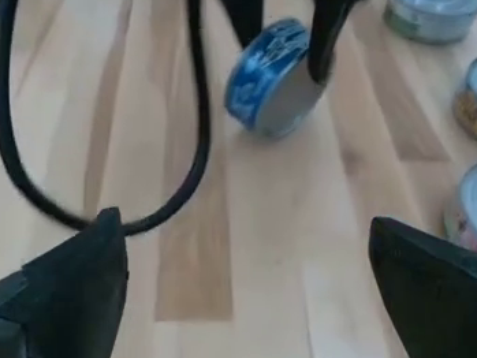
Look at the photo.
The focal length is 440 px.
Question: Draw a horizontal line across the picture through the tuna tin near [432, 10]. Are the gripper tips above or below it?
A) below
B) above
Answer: A

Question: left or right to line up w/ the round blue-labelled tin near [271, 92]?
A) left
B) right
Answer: B

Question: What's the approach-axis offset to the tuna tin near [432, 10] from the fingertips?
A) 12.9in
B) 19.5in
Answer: A

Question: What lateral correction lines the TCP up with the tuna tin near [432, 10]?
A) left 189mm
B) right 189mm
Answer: B

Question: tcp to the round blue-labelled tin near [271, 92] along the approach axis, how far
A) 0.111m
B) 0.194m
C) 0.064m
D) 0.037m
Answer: B

